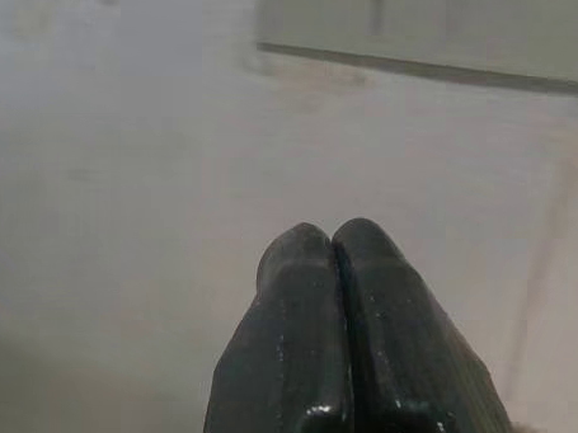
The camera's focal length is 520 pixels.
camera distance: the spot at pixel (445, 117) less than the spot at pixel (32, 32)? Reply YES or NO.
Answer: YES
camera distance: the spot at pixel (499, 344) less than the spot at pixel (525, 93)? Reply YES or NO.
Answer: NO
camera distance: the spot at pixel (319, 293) less than the spot at pixel (511, 62)? Reply YES or NO.
Answer: YES
What's the range from the camera to the spot at pixel (455, 41)?
Answer: about 37.4 cm
